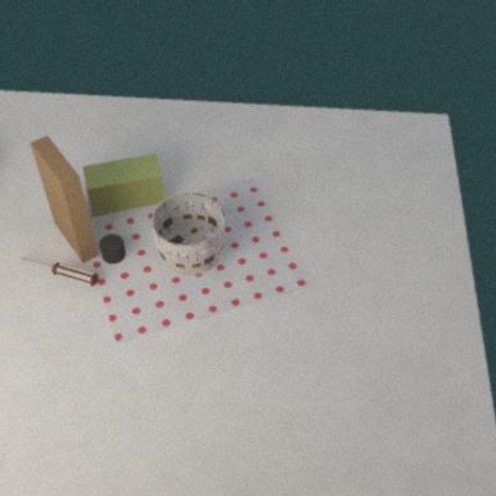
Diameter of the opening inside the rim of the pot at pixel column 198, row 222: 0.107 metres
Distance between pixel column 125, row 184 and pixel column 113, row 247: 0.114 metres
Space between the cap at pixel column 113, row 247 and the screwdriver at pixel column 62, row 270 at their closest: 0.032 metres
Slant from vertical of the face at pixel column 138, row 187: 1°
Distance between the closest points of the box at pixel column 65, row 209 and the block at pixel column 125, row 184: 0.031 metres
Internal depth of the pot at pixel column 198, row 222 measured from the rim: 0.072 metres
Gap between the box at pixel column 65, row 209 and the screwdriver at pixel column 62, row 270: 0.019 metres
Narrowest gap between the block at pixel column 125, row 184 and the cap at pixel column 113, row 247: 0.074 metres
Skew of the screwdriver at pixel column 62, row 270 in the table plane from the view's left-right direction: 20°
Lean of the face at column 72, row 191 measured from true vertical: 0°
